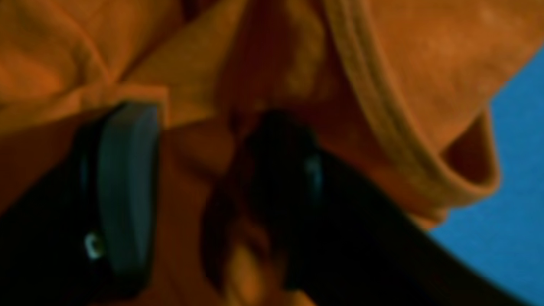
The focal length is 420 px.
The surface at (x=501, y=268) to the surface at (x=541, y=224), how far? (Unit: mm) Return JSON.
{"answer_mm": 20}

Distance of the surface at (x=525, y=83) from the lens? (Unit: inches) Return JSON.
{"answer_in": 5.8}

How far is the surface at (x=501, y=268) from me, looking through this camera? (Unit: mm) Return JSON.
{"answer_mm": 147}

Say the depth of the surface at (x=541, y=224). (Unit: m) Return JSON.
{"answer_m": 0.151}

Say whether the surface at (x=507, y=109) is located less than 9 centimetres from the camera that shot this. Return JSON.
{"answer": false}

